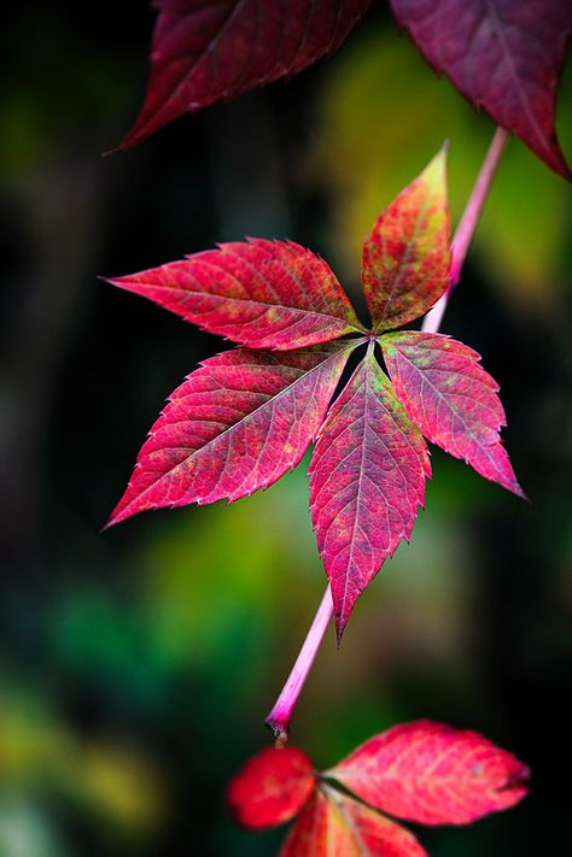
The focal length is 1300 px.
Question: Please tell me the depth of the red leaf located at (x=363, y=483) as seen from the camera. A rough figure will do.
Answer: About 311 mm.

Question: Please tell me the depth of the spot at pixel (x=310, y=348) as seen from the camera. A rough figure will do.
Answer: About 320 mm.

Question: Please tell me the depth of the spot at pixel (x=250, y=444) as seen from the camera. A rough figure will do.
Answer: About 314 mm.

